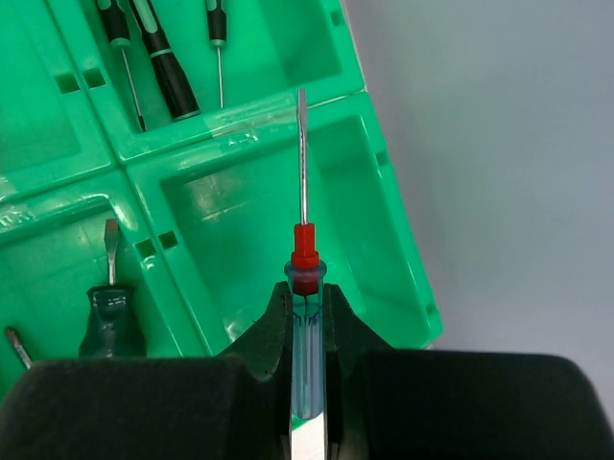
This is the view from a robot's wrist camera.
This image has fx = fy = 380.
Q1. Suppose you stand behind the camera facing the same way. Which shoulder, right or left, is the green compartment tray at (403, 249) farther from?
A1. left

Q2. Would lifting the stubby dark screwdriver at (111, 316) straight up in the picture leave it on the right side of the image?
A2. no

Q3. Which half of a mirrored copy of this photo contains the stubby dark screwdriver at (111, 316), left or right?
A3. right

